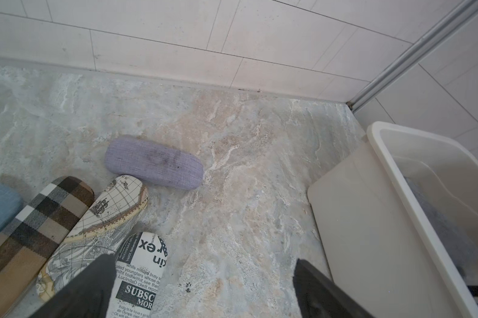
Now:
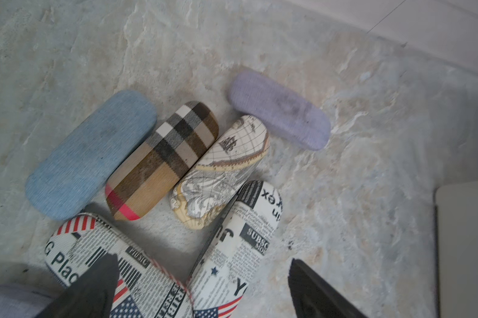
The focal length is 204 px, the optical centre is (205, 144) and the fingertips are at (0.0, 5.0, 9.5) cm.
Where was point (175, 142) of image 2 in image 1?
[37, 222]
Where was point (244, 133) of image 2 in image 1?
[116, 192]
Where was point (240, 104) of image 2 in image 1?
[114, 167]
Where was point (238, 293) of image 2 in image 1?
out of view
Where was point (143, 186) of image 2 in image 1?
out of view
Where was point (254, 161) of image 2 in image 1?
[131, 216]
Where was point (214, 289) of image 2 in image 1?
out of view
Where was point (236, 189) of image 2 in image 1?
[113, 249]
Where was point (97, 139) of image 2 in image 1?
out of view
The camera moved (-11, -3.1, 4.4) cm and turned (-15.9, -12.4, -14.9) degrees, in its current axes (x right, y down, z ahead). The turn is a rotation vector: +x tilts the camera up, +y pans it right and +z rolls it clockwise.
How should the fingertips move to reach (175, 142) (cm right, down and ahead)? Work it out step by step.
In image 1: (37, 222)
Lens distortion: small
With the camera's turn undone = (37, 222) rotated by (15.9, 12.4, 14.9) degrees = (100, 124)
Shift in x = 100 - 175 = -75 px
Pixels from centre = 100 - 205 = -105 px
Depth = (focal length · move right - pixels from centre · move ahead) / shift = (204 · (-11) - (-105) · 4.4) / (-75) = (-2244 - (-462)) / (-75) = -1782 / (-75) = 23.8 cm
Right of the camera = (x - centre x) · depth / focal length = (175 - 205) · 23.8 / 204 = -3.5 cm
Down from the camera = (y - centre y) · depth / focal length = (142 - 144) · 23.8 / 204 = -0.2 cm
From the fingertips = (right, down, depth) - fingertips = (-3.5, -0.2, 23.8) - (0.0, 5.0, 9.5) = (-3.5, -5.2, 14.3) cm
If I closed now, would that point be between the fingertips? no
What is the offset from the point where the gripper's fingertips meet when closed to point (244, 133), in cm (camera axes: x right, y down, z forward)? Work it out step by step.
In image 1: (116, 192)
Lens distortion: small
With the camera's turn undone = (116, 192) rotated by (15.9, 12.4, 14.9) degrees = (164, 117)
Shift in x = 164 - 244 = -80 px
Pixels from centre = 164 - 205 = -41 px
Depth = (focal length · move right - pixels from centre · move ahead) / shift = (204 · (-11) - (-41) · 4.4) / (-80) = (-2244 - (-180.4)) / (-80) = -2063.6 / (-80) = 25.8 cm
Right of the camera = (x - centre x) · depth / focal length = (244 - 205) · 25.8 / 204 = 4.9 cm
Down from the camera = (y - centre y) · depth / focal length = (133 - 144) · 25.8 / 204 = -1.4 cm
From the fingertips = (right, down, depth) - fingertips = (4.9, -1.4, 25.8) - (0.0, 5.0, 9.5) = (4.9, -6.4, 16.3) cm
If I closed now, would that point be between the fingertips? no
